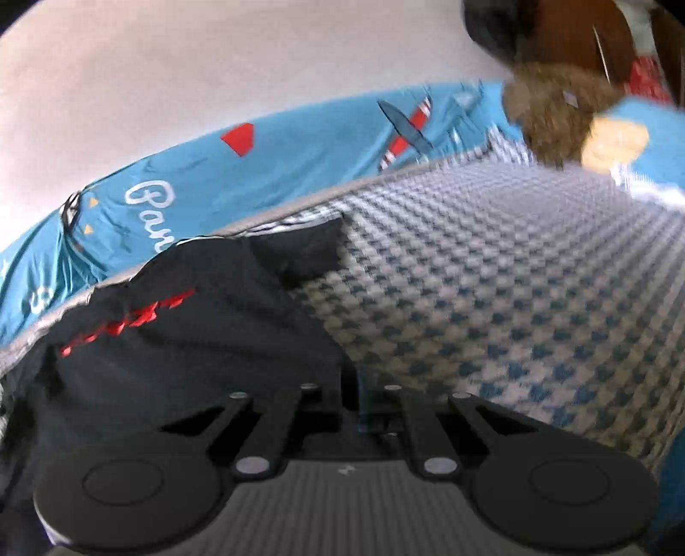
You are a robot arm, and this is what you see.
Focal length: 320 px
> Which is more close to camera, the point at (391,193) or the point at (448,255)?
The point at (448,255).
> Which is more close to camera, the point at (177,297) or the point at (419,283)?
The point at (419,283).
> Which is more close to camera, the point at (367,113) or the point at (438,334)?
The point at (438,334).
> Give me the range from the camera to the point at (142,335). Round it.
27 centimetres.
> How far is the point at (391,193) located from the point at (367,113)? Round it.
19 centimetres.
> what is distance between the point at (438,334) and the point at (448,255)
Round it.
10 centimetres.
